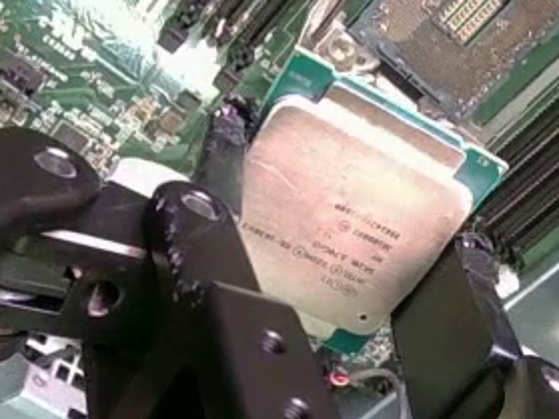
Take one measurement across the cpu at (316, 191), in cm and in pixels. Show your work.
Real size ≈ 4.3 cm
Edge pixels: (246, 147), (433, 264)
Apparent size = sqrt((433 - 246)^2 + (264 - 147)^2) = 221 px
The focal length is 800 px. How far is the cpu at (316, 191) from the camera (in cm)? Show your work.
Distance = focal length * real size / apparent size = 800 * 4.3 / 221 = 15.6 cm
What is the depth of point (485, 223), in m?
0.287
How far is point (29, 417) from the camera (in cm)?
23.7
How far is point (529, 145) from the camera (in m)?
0.269
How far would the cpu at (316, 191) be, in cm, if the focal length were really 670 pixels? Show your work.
Distance = focal length * real size / apparent size = 670 * 4.3 / 221 = 13.0 cm
